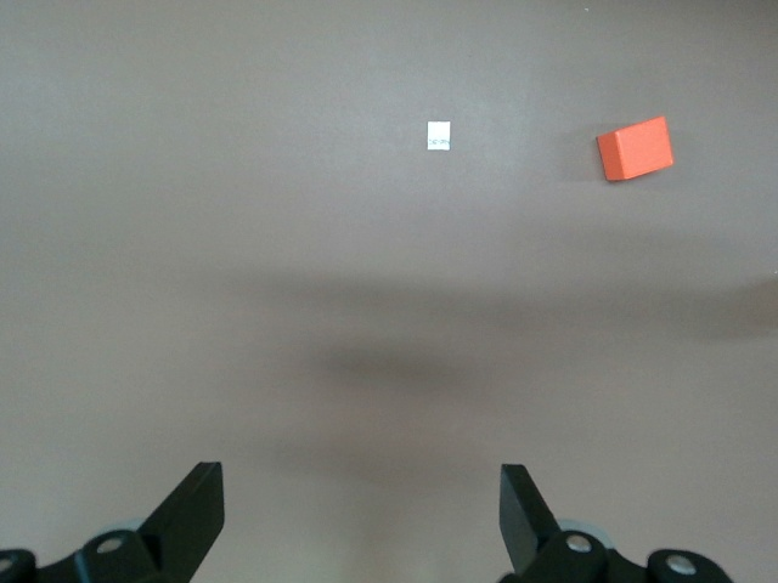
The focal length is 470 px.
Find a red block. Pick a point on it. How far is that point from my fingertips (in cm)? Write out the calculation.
Where the fingertips would meet: pixel (363, 474), depth ≈ 16.4 cm
Red block: pixel (636, 151), depth ≈ 46.4 cm
Ahead = object depth - fingertip depth = 46.4 - 16.4 = 30.0 cm
Right of the fingertips ≈ 25.2 cm
Down from the fingertips ≈ -20.7 cm
Distance = √(ahead² + right² + down²) = √(30.0² + 25.2² + (-20.7)²) = 44.3 cm
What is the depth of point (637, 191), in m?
0.519
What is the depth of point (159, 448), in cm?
61.2
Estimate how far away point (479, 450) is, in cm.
59.1
